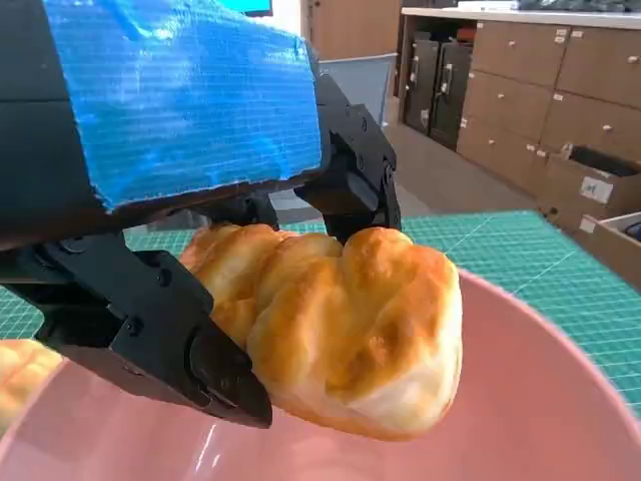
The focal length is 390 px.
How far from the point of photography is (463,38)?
99.42 inches

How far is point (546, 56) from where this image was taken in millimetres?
1928

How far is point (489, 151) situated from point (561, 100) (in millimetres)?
541

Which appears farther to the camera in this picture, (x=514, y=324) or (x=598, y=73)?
(x=598, y=73)

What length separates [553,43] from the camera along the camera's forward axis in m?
1.884

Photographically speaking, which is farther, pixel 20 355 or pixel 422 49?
pixel 422 49

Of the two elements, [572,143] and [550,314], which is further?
[572,143]

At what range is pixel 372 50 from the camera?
309.2 cm

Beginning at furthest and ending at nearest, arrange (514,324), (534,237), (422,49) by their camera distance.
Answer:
(422,49) → (534,237) → (514,324)

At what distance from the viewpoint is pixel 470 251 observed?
387 millimetres

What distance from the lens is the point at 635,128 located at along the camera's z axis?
1.578 metres

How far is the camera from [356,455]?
0.201 meters

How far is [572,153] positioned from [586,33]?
524mm

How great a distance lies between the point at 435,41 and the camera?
2686 mm

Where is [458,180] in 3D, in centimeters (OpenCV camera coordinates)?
(80.2, -35.9, 226.3)

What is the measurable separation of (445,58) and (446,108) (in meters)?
0.327

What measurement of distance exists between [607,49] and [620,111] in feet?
0.898

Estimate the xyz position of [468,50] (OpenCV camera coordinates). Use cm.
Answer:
(93.7, -121.1, 245.1)

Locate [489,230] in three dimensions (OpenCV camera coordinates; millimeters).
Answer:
(182, -13, 420)

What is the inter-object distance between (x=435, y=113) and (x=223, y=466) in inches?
117.10

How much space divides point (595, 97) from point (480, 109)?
2.491 feet

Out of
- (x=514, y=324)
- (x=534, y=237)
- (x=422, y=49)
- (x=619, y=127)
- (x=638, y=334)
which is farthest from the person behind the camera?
(x=422, y=49)

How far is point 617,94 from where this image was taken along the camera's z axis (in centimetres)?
162.8
